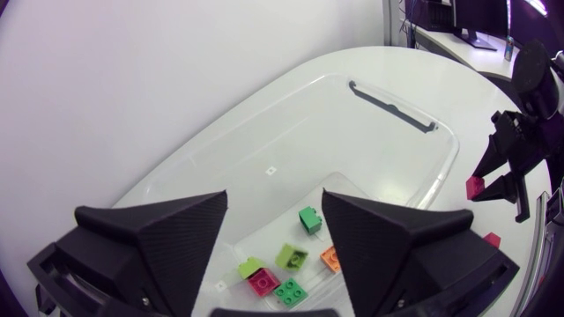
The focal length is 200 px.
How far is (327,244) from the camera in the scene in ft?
0.85

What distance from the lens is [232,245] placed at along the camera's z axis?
0.29m

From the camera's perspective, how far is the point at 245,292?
0.23m

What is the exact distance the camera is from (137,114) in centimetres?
40.3

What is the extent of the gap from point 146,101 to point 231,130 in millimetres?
341

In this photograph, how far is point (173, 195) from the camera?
0.20 meters

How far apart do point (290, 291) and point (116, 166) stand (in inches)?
19.49

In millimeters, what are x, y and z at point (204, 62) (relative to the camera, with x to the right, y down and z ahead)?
(-182, -213, 468)

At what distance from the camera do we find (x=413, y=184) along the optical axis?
0.28m

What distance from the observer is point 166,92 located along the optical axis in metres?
0.43

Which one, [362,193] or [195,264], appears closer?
[195,264]

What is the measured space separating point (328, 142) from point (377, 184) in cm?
13.7

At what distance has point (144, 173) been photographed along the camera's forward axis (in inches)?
18.66

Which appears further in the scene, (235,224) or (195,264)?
(235,224)

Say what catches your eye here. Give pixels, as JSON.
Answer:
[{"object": "magenta-red brick", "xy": [476, 186]}, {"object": "clear container", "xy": [445, 150]}]

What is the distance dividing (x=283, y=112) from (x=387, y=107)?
123 millimetres

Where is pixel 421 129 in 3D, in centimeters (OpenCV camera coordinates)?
(15.5, -1.5, 16.7)

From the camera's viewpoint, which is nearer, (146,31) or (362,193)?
(362,193)
